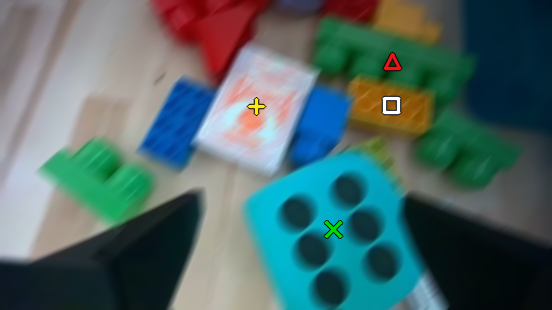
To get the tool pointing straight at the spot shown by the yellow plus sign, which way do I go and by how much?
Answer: 1 in left, then 1 in up
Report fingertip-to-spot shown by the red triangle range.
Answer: 7 in
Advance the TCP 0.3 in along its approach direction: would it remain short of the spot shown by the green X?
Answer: Yes
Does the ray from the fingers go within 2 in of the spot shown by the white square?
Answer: No
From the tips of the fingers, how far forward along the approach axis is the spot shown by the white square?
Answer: 5 in
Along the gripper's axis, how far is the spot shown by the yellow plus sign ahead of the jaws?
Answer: 5 in
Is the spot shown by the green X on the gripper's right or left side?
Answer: Right
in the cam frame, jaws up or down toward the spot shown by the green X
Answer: Down
